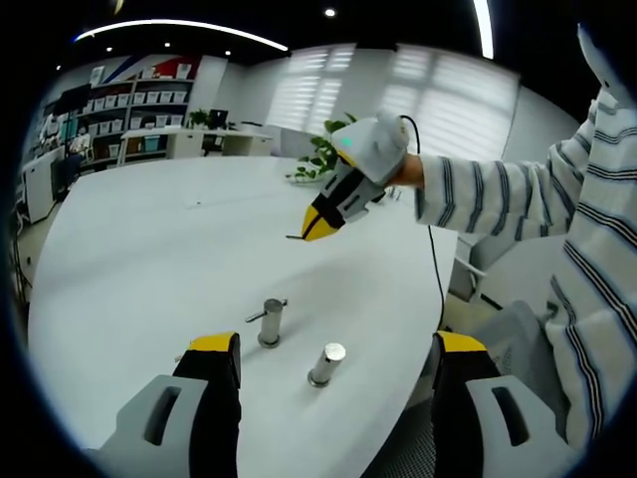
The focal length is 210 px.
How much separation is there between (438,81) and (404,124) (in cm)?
270.9

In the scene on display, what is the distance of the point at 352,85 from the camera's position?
7.948 feet

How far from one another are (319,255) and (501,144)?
2432mm

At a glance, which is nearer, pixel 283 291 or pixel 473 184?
pixel 473 184

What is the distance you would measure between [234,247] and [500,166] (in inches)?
18.14

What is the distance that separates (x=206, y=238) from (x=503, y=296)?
8.954 ft

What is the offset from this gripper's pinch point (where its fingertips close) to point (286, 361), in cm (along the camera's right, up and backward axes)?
(-5.6, -7.4, -9.3)

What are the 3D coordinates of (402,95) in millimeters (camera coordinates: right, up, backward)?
(887, 1882, -2069)

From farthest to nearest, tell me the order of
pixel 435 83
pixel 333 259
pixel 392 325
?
pixel 435 83 → pixel 333 259 → pixel 392 325

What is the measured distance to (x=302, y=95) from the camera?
2991mm

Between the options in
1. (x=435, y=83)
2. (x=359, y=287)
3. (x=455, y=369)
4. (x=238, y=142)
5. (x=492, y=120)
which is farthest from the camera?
(x=238, y=142)

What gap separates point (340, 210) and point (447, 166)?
157mm

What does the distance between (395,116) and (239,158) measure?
3.449 feet

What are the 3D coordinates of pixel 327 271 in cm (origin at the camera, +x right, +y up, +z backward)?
(-0.8, -4.9, -38.4)

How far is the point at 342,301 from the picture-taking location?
327 mm

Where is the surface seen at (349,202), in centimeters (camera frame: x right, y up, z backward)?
(2.3, 5.4, -26.7)

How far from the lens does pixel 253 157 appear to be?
3.598 feet

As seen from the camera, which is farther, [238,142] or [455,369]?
[238,142]

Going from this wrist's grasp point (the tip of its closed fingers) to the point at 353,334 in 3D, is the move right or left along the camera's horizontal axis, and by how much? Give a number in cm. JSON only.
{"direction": "right", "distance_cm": 2.6}

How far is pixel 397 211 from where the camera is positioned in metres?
0.941

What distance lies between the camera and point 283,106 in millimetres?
3296

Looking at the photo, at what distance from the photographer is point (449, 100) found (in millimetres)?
1750

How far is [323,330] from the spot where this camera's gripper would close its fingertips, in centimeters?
16.2

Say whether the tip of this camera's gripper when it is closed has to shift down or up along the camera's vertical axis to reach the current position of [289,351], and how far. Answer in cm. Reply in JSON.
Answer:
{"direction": "down", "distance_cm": 6.7}

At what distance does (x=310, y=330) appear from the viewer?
259 millimetres

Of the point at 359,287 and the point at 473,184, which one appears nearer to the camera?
the point at 473,184

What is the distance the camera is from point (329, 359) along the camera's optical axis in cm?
16.4
